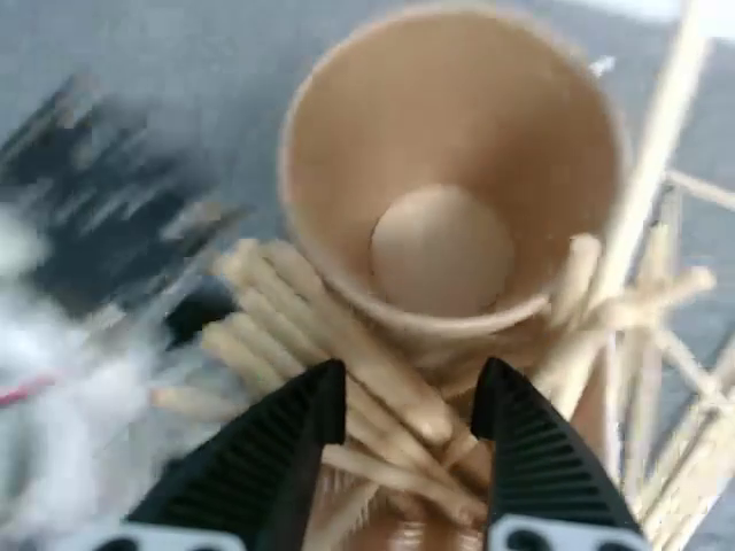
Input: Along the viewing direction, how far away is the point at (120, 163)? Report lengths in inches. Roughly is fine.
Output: 13
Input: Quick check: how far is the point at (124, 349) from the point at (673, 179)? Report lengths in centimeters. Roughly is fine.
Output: 32
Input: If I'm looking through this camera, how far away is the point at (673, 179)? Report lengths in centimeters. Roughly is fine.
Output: 29
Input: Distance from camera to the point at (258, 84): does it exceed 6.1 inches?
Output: yep
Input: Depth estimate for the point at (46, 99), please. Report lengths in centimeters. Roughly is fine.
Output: 35
